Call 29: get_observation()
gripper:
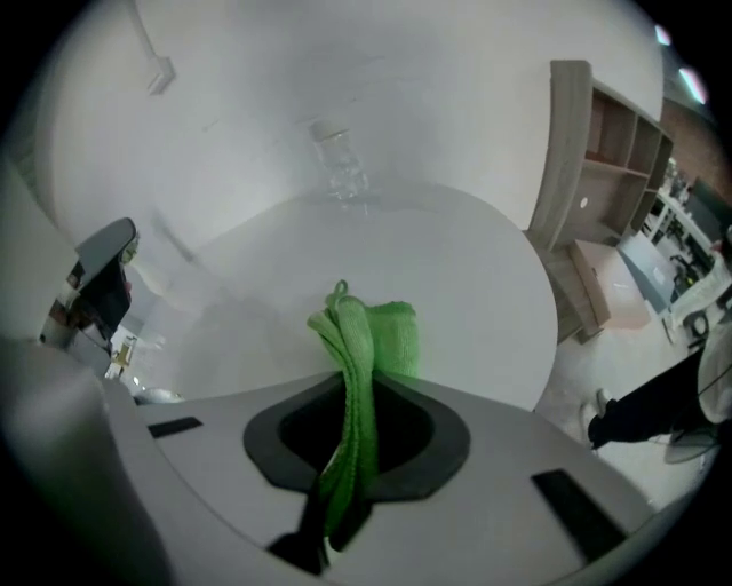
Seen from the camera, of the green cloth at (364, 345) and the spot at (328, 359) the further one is the spot at (328, 359).
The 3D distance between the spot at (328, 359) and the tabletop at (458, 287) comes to 124 millimeters.
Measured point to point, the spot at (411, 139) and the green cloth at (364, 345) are 487 millimeters apart.
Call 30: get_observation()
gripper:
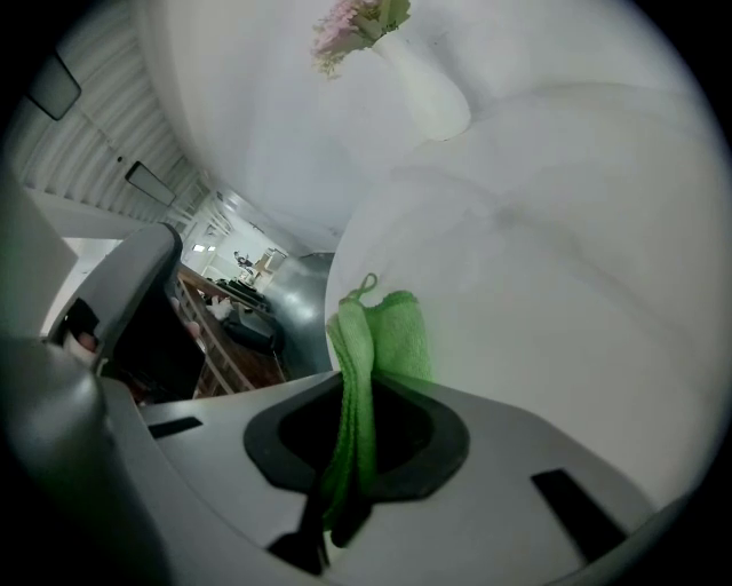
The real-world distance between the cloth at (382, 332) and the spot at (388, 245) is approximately 116 millimeters.
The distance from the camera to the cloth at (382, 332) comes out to 113 millimeters.
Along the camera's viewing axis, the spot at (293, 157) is 796 millimeters out.
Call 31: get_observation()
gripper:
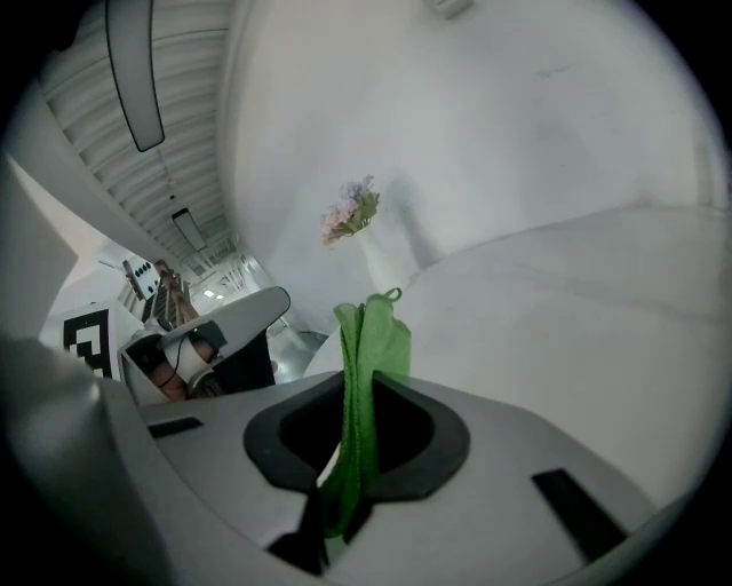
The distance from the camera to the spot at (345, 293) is 1173 millimeters.
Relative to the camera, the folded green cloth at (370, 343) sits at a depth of 105 millimeters.
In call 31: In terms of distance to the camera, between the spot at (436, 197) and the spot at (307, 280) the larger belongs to the spot at (307, 280).
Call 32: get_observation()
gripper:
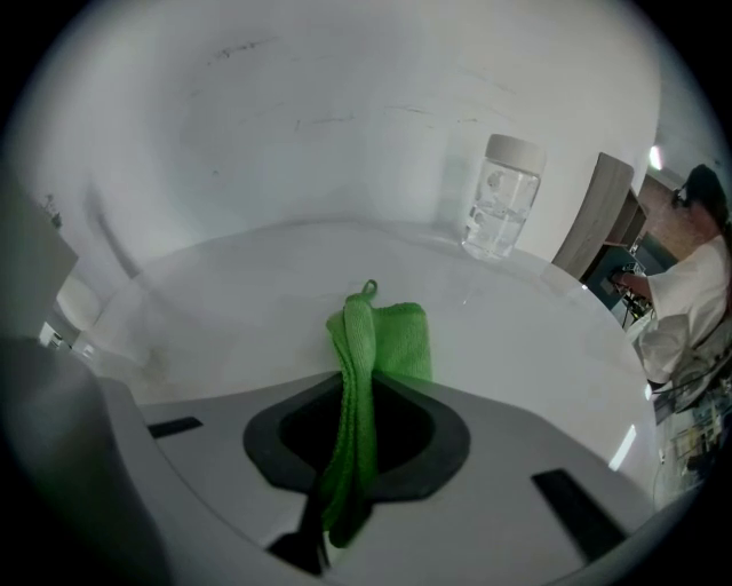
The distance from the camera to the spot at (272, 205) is 273 millimeters.
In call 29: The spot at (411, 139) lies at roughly 343 millimeters from the camera.
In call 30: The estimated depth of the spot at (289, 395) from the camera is 69 millimeters.
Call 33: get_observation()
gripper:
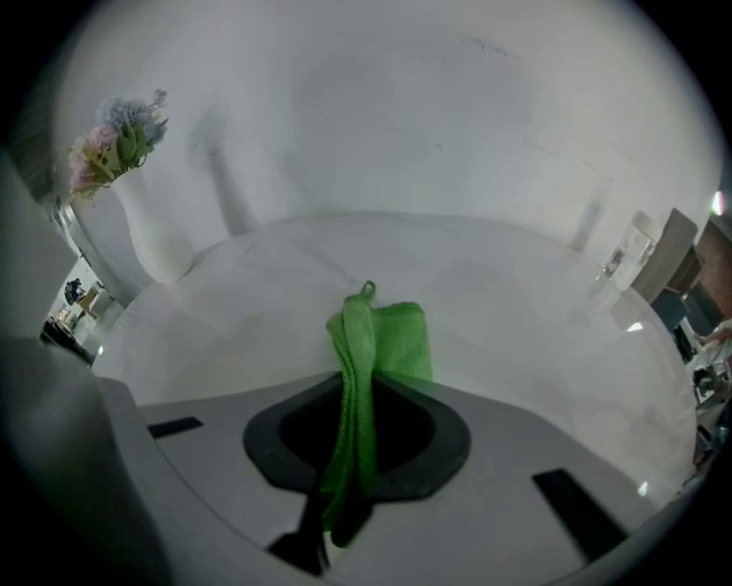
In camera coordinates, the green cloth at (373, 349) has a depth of 106 millimeters.
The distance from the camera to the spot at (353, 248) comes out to 234 millimeters.
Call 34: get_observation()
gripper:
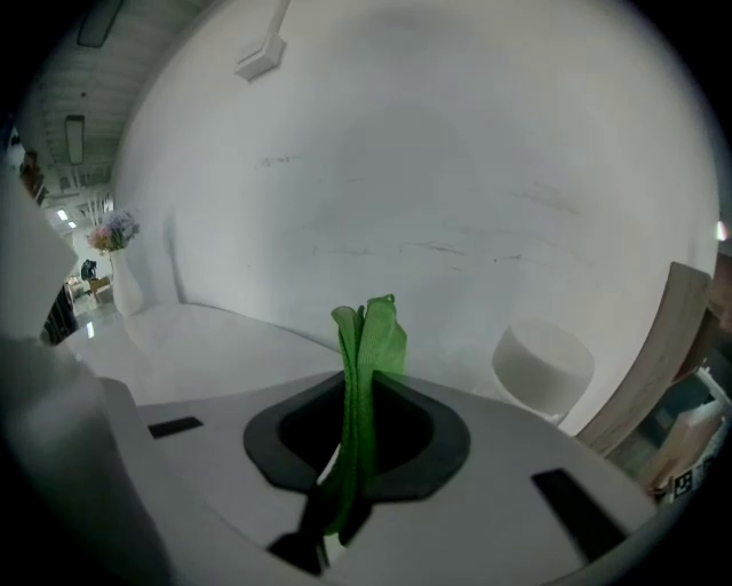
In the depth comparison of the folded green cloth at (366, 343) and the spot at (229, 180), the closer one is the folded green cloth at (366, 343).
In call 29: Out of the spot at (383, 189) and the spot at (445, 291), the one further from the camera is the spot at (383, 189).
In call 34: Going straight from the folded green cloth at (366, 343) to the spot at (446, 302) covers 173 millimeters.
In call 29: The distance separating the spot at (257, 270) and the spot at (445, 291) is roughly 274 millimeters.
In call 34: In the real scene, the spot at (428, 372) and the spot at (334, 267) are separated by 240 millimeters, point to point.
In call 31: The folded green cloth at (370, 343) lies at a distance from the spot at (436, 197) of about 499 millimeters.
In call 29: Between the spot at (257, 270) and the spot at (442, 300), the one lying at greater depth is the spot at (257, 270).
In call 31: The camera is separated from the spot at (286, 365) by 2381 millimeters.
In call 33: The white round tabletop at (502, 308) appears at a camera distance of 148 millimeters.
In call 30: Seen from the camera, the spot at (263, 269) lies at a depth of 3728 millimeters.
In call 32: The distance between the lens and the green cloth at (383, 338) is 112 millimeters.
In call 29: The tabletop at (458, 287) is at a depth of 137 millimeters.
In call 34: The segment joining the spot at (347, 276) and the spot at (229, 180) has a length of 316 millimeters.
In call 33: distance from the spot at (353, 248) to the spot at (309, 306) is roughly 106 millimeters
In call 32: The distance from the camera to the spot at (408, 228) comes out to 264 millimeters.
